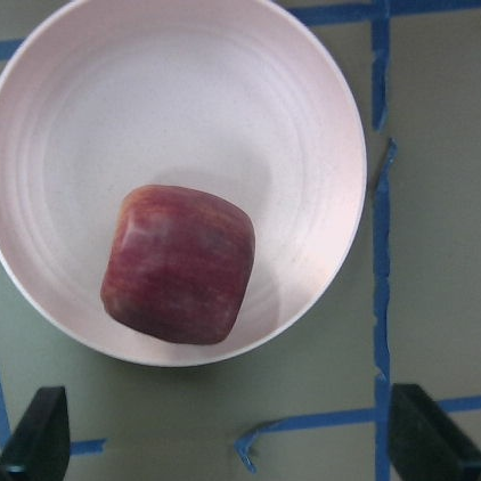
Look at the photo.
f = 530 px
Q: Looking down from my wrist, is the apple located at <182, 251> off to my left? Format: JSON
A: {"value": true}
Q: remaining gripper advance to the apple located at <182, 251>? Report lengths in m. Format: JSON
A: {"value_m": 0.077}
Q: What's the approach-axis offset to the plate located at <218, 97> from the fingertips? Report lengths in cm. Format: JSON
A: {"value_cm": 14.5}
